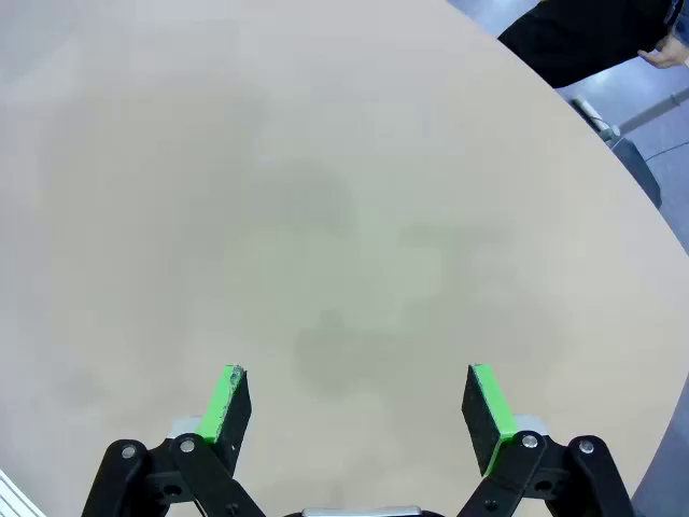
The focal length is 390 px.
How far apart, point to point, are point column 258, row 143 and point column 204, row 183? In m, please. Number only.
=> 0.049
I'm trying to tell which is farther from the camera, point column 170, row 479 or point column 85, row 246.
=> point column 85, row 246
the depth at point column 37, row 317? In m, please. Number only.
=> 0.223
What's the depth to point column 318, row 357? In m, please. Number only.
=> 0.257
How much distance lies between point column 371, row 101 and point column 170, row 479, point to point? In m, please. Number only.
=> 0.281
the depth at point column 371, row 101? In m, please. Number only.
=> 0.285
For this image, determine the depth of point column 258, row 143. In m, please. Number only.
=> 0.266
